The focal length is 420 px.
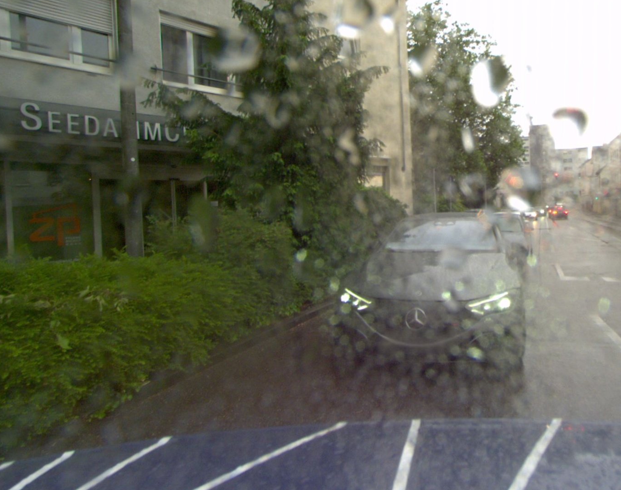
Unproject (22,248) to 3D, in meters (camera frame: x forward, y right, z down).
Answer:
(11.11, -5.97, 0.01)

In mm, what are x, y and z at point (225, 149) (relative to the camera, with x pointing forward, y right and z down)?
(7264, -1262, -1575)

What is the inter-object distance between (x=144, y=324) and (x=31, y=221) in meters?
8.29

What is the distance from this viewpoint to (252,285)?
581 cm

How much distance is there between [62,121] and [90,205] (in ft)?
11.6

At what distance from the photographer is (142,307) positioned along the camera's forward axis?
171 inches

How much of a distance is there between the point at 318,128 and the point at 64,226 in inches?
283

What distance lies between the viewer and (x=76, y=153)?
905 centimetres

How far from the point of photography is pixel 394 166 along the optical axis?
17.2 m

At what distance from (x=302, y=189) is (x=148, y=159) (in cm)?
644

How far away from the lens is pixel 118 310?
4.20m

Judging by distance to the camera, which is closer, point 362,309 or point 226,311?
point 362,309

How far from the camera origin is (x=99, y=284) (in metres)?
4.49

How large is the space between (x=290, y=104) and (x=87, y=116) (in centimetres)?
448

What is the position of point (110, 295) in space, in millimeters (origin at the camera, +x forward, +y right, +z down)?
(4580, -1755, 454)

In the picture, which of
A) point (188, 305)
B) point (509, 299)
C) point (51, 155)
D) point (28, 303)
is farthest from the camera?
point (51, 155)

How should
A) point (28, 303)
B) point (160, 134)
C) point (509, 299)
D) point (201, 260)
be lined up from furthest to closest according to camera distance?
point (160, 134), point (201, 260), point (28, 303), point (509, 299)

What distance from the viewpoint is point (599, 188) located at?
183ft

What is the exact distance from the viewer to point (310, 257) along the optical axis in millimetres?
6999

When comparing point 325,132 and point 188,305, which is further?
point 325,132

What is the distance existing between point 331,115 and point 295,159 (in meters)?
0.99

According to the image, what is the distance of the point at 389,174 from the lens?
1714 centimetres

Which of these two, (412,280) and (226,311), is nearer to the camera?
(412,280)
